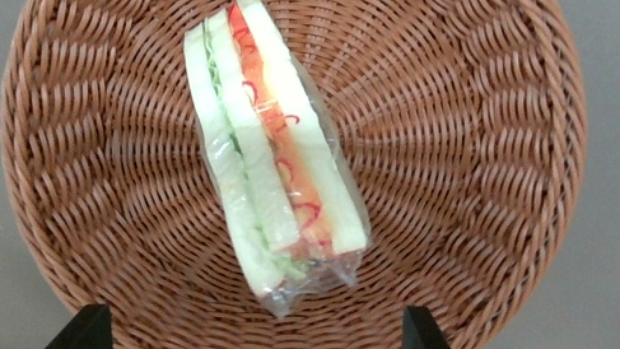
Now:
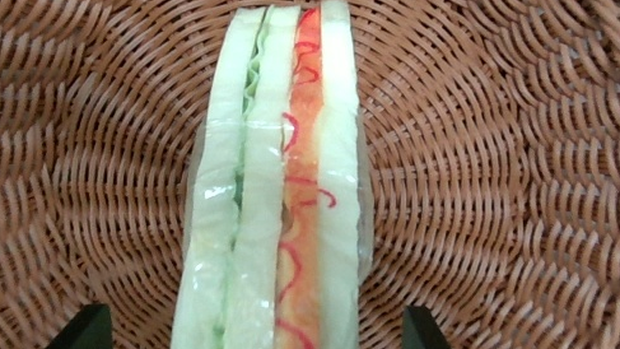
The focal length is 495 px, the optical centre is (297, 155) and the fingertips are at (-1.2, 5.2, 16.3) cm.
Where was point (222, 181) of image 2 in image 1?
[221, 143]
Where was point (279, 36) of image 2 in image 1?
[219, 35]
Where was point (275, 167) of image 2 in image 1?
[252, 117]
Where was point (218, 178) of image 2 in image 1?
[219, 143]
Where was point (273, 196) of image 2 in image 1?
[257, 135]
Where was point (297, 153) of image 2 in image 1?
[261, 102]
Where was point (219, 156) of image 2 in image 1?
[213, 129]
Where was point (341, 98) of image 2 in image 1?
[274, 52]
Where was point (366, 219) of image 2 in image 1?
[324, 119]
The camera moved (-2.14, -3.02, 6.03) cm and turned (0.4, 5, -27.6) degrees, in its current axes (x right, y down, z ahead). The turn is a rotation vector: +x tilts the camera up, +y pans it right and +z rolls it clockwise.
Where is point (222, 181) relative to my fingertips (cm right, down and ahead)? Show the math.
In image 1: (221, 143)
Lens distortion: small
Corrected for the turn = (221, 143) rotated by (-0.4, -5, 27.6) degrees = (192, 101)
Disparity in y = 101 - 181 = -80 px
Pixels from centre = 101 - 155 = -54 px
Depth = (focal length * move down - pixels from centre * move ahead) / disparity = (495 * (-3.02) - (-54) * 6.03) / (-80) = (-1494.9 - (-325.62)) / (-80) = -1169.28 / (-80) = 14.6 cm
Right of the camera = (x - centre x) * depth / focal length = (222 - 297) * 14.6 / 495 = -2.2 cm
Down from the camera = (y - centre y) * depth / focal length = (181 - 155) * 14.6 / 495 = 0.8 cm
From the fingertips = (right, down, depth) - fingertips = (-2.2, 0.8, 14.6) - (-1.2, 5.2, 16.3) = (-1.0, -4.4, -1.7) cm
Between the fingers? no
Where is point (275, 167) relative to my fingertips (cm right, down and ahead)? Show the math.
In image 1: (252, 117)
Lens distortion: small
Corrected for the turn = (252, 117) rotated by (-0.4, -5, 27.6) degrees = (232, 93)
Disparity in y = 93 - 167 = -74 px
Pixels from centre = 93 - 155 = -62 px
Depth = (focal length * move down - pixels from centre * move ahead) / disparity = (495 * (-3.02) - (-62) * 6.03) / (-74) = (-1494.9 - (-373.86)) / (-74) = -1121.04 / (-74) = 15.1 cm
Right of the camera = (x - centre x) * depth / focal length = (275 - 297) * 15.1 / 495 = -0.7 cm
Down from the camera = (y - centre y) * depth / focal length = (167 - 155) * 15.1 / 495 = 0.4 cm
From the fingertips = (right, down, depth) - fingertips = (-0.7, 0.4, 15.1) - (-1.2, 5.2, 16.3) = (0.5, -4.8, -1.2) cm
Between the fingers? no
